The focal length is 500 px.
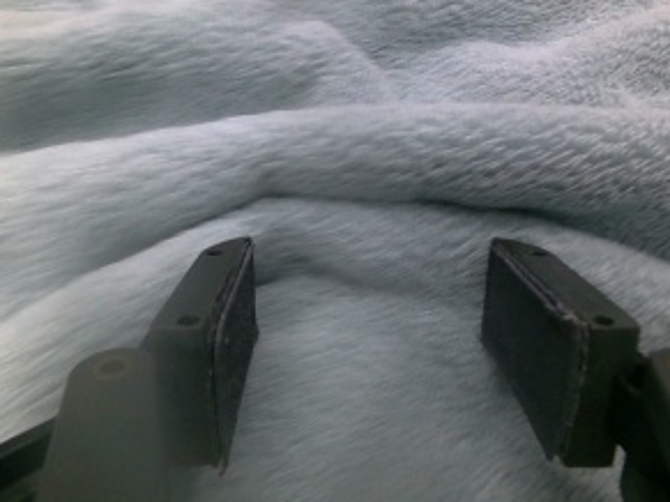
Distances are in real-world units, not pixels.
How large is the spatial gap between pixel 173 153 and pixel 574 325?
99 millimetres

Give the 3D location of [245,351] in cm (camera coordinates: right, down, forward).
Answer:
(-1.7, 1.9, 9.6)

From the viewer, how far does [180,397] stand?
79 millimetres

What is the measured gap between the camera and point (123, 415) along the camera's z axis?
64 mm

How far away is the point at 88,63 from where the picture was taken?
0.157 m

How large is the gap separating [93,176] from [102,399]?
3.04 inches

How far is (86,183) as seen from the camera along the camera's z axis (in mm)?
125

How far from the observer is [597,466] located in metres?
0.081

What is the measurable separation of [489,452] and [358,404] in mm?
26

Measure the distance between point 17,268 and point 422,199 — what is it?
10.2 centimetres

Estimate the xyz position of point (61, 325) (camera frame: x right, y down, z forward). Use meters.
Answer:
(-0.061, 0.017, 0.109)

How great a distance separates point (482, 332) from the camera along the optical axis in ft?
0.366

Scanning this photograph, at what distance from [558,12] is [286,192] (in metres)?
0.108

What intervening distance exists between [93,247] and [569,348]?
10.8 centimetres

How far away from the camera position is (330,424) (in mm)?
98

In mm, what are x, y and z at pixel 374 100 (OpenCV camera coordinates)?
(12, -46, 152)

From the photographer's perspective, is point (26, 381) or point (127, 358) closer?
point (127, 358)

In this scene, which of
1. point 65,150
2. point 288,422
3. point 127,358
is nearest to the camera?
point 127,358

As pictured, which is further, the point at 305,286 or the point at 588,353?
the point at 305,286

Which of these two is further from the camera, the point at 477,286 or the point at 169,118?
the point at 169,118

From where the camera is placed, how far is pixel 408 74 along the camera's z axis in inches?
6.29

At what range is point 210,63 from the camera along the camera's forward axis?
6.22 inches

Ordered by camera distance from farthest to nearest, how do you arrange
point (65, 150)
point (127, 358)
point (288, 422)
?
1. point (65, 150)
2. point (288, 422)
3. point (127, 358)
